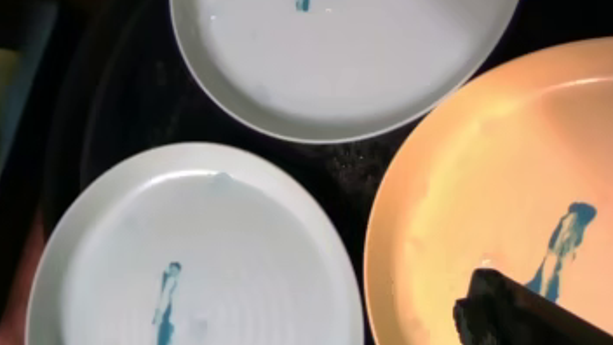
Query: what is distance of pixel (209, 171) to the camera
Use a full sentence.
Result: The distance from the camera to pixel (209, 171) is 31.9 cm.
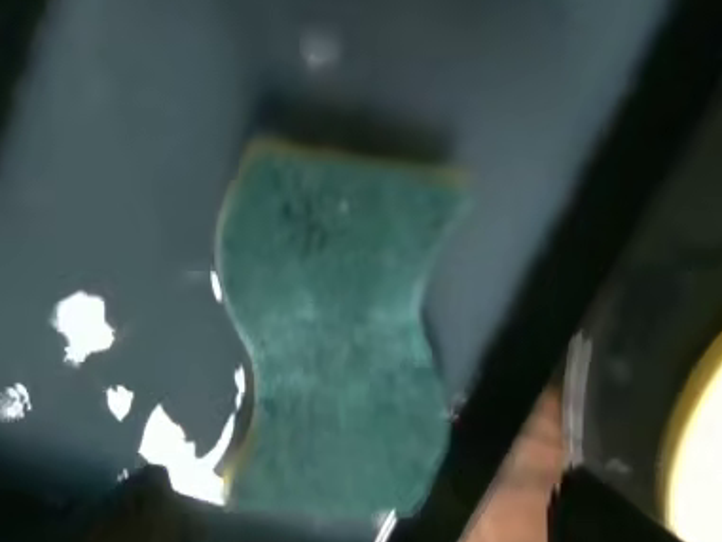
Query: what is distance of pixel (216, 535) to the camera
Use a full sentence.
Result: The distance from the camera to pixel (216, 535) is 22.6 cm.
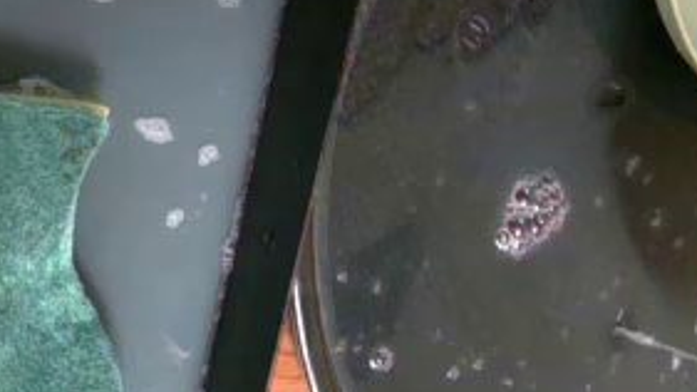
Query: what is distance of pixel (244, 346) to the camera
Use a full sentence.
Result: The distance from the camera to pixel (244, 346) is 24.9 cm.
